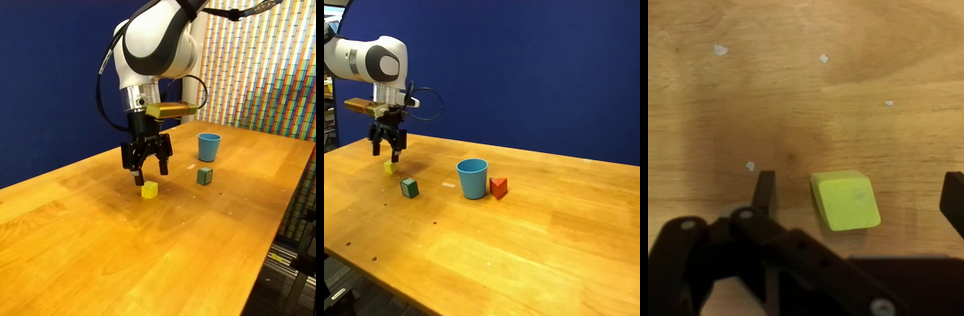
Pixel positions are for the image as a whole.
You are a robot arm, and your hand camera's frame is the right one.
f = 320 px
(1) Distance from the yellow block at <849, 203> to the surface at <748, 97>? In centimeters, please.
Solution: 9.1
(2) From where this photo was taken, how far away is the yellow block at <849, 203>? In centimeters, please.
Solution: 19.6
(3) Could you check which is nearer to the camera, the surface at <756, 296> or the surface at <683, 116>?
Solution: surface at <756, 296>
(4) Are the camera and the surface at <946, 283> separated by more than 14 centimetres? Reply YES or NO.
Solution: NO
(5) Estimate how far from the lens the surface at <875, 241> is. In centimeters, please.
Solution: 21.7
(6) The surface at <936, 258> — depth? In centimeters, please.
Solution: 9.6
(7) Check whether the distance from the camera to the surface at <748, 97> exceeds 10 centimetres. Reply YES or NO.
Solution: YES
